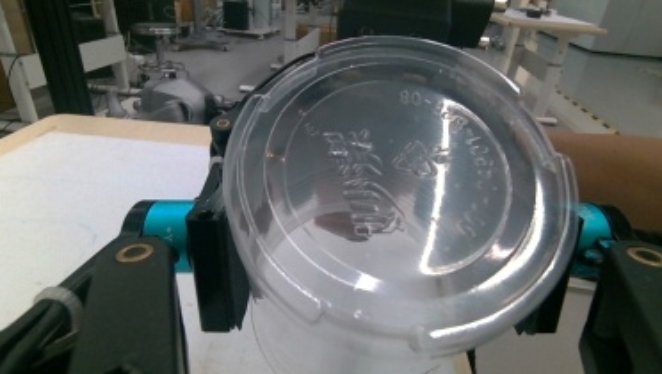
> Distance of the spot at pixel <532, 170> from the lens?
About 9.3 centimeters.
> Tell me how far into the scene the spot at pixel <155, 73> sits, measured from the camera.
About 252.3 centimeters.
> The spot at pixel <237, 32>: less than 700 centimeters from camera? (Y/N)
Y.
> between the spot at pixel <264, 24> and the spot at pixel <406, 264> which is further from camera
The spot at pixel <264, 24>.
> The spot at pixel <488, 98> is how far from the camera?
About 10.7 centimeters.
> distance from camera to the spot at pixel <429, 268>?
About 8.3 centimeters.
